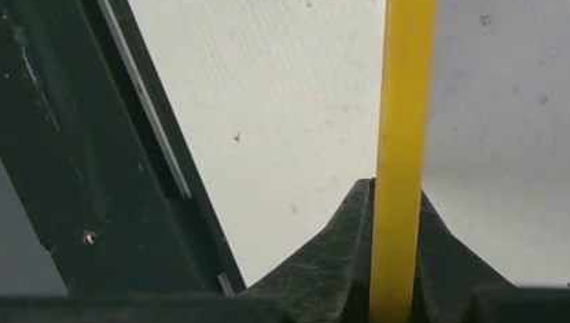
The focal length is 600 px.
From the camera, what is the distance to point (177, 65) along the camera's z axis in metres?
0.35

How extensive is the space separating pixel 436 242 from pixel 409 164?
3.3 centimetres

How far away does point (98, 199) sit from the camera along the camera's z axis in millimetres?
424

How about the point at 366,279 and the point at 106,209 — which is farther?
the point at 106,209

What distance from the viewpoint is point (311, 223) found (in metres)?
0.34

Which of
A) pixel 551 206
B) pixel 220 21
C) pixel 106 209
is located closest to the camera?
pixel 551 206

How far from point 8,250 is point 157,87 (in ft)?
0.71

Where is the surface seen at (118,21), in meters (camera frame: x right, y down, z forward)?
(-0.096, -0.083, 0.370)

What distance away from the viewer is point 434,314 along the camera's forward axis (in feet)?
0.23

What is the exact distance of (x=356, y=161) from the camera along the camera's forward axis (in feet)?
1.01

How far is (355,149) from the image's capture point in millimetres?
306

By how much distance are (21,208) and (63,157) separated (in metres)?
0.07

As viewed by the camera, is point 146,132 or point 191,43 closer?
point 191,43

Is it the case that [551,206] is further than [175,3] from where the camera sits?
No

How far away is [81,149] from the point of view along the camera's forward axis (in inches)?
16.42

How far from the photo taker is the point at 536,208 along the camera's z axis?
0.26 meters

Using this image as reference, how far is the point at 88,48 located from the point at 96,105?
35 millimetres

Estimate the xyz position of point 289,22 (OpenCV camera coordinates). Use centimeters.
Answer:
(0.3, -7.0, 30.3)

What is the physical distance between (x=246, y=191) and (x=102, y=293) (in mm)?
160

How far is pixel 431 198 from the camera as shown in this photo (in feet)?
0.95

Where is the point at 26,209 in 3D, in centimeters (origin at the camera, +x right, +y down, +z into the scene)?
(-18.0, 3.3, 46.8)

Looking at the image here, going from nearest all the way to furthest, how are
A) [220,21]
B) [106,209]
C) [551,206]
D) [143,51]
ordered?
[551,206], [220,21], [143,51], [106,209]

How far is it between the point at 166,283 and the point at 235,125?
5.22 inches
